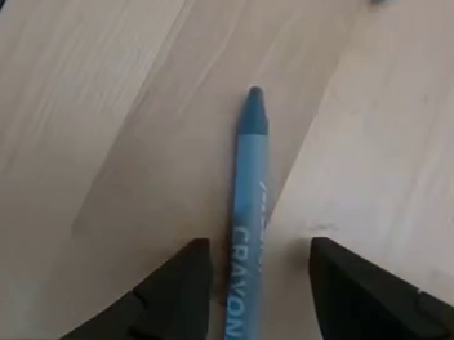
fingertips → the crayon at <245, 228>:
1.2 cm.
